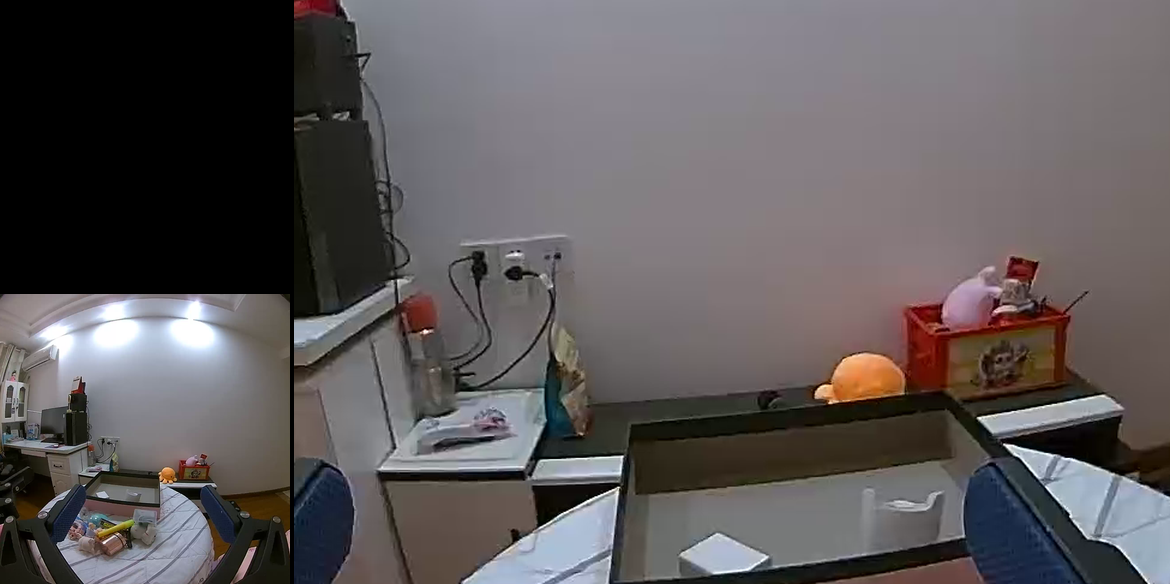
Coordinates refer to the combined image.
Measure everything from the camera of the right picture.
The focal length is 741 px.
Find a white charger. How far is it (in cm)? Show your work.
Pixel: (726, 556)
Endpoints: (678, 556), (758, 548)
Apparent size = sqrt((758 - 678)^2 + (556 - 548)^2) = 80 px
Real size: about 5.1 cm
Distance from the camera = focal length * real size / apparent size = 741 * 5.1 / 80 = 47.2 cm
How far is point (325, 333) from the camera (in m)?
1.166
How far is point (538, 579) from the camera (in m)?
0.473
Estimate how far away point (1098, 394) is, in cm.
129.6
